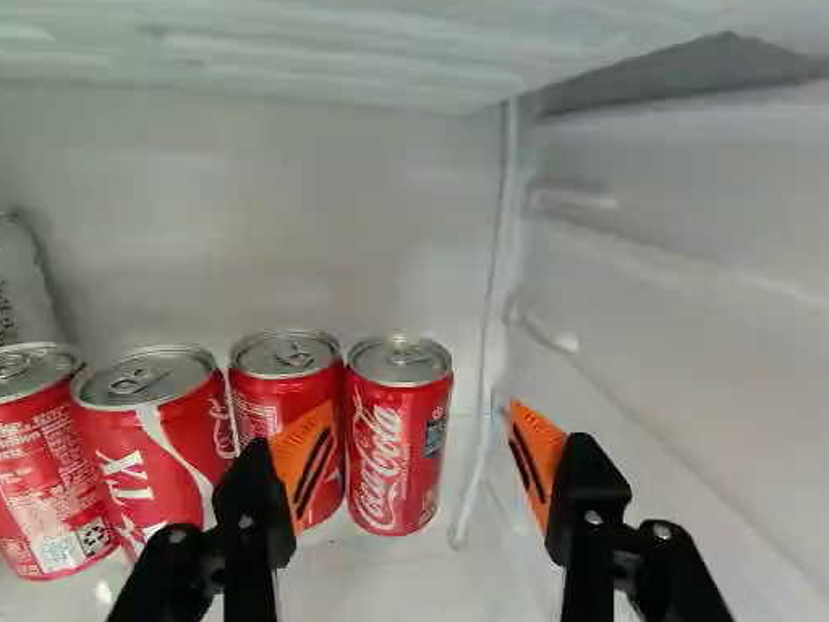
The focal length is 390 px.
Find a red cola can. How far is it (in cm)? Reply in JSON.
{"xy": [400, 441], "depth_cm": 19.0}
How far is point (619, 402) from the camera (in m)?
0.205
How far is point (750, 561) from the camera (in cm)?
14.1
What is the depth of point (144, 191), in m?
0.230
